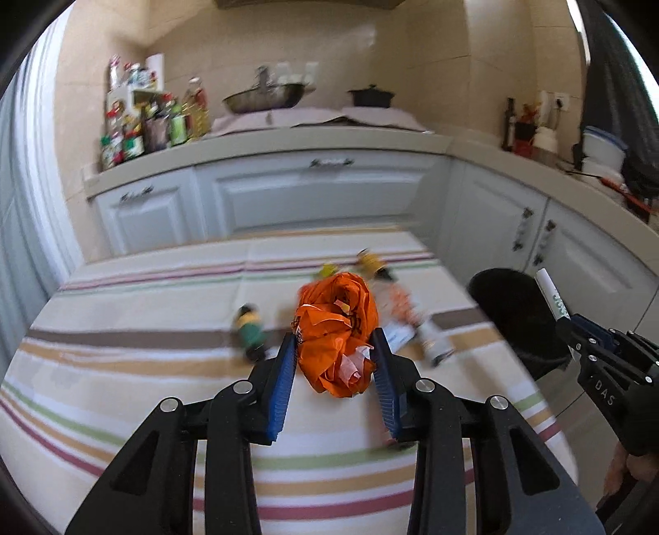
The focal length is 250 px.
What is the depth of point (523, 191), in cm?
46.8
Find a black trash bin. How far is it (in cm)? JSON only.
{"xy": [509, 296], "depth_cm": 48.8}
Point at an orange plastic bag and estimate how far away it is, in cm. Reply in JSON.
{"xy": [335, 322], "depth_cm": 11.0}
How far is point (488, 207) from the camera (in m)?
0.61
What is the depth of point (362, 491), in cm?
12.6
